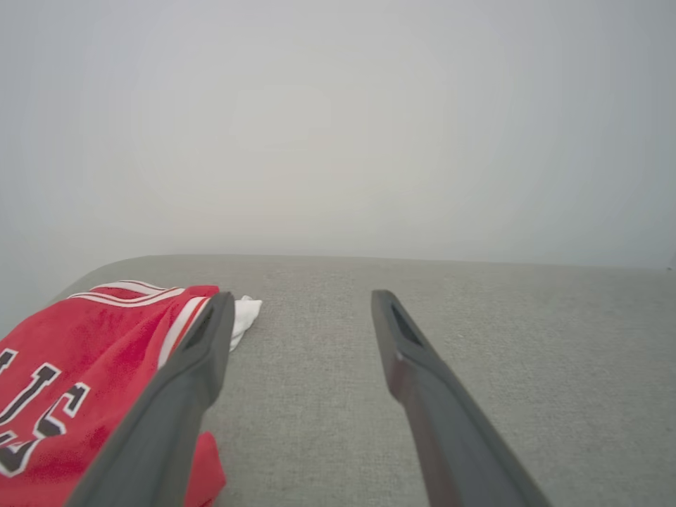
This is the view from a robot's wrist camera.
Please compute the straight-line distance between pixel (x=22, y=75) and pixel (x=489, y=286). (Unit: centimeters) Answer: 71.3
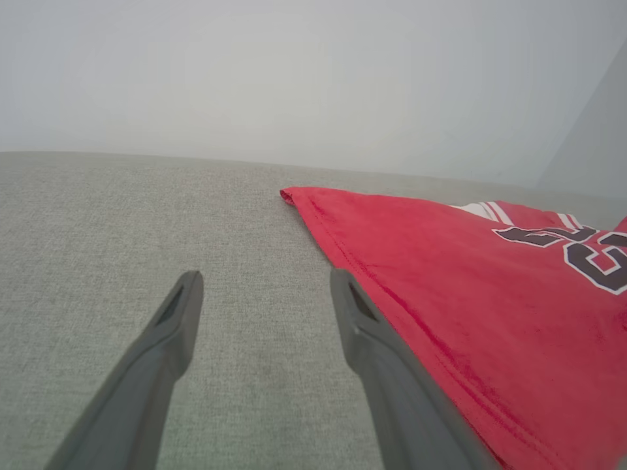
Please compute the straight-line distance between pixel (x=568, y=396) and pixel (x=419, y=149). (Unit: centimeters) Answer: 50.3
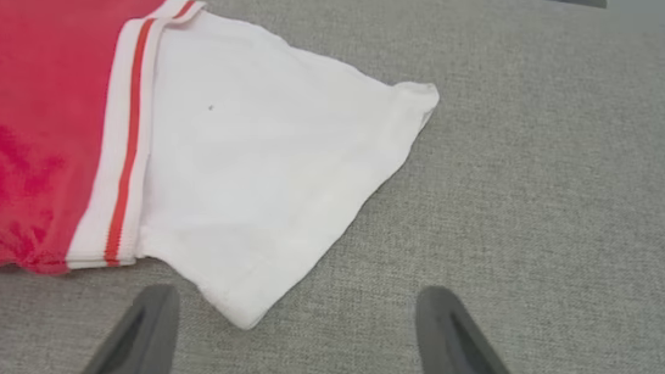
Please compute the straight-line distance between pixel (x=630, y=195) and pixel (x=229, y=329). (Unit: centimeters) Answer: 16.6
